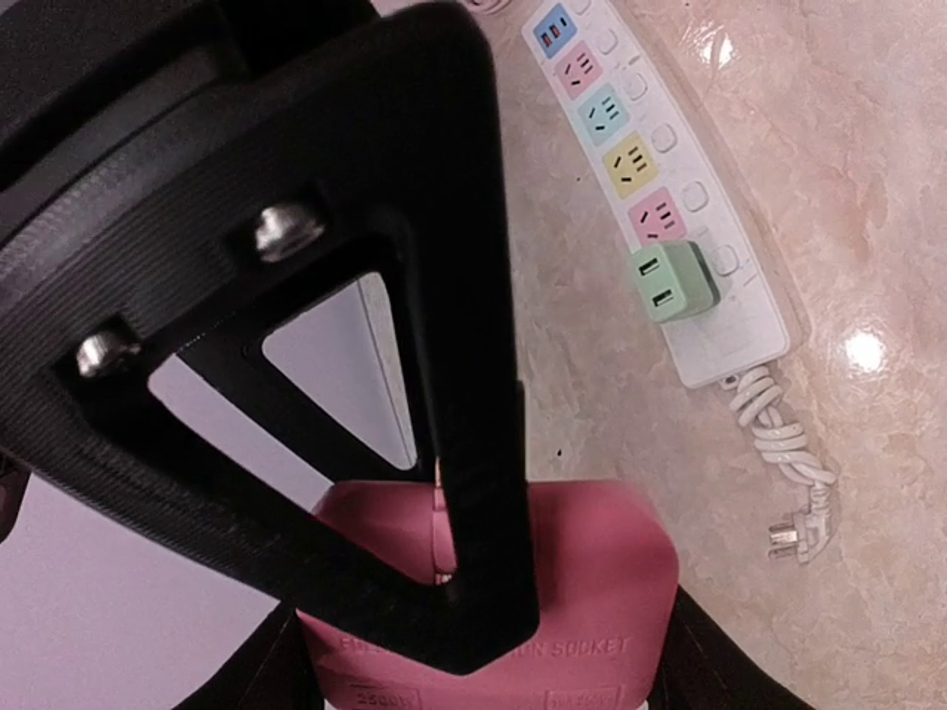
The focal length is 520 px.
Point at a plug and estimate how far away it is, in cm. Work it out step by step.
Location: (675, 284)
Edge pixels: (659, 244), (689, 317)
Span in the image = √((689 - 659)² + (317 - 244)²) = 79 px
Physical span ≈ 4.1 cm
Distance from the camera = focal length × physical span / span in the image = 520 × 4.1 / 79 = 27.0 cm
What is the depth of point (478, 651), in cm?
6.9
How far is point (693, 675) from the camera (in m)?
0.066
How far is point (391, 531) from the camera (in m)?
0.075
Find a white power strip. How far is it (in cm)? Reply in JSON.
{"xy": [662, 185], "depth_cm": 29.3}
